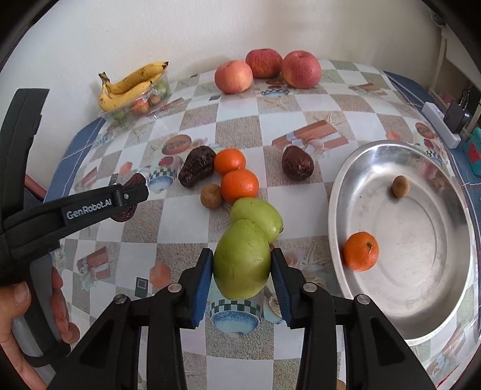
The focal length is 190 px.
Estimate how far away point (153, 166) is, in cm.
26.5
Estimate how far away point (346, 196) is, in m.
0.17
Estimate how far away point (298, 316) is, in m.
0.06
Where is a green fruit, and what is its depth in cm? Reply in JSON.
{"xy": [241, 267], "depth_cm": 10.3}
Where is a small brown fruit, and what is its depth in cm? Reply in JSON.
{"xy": [211, 196], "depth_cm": 19.5}
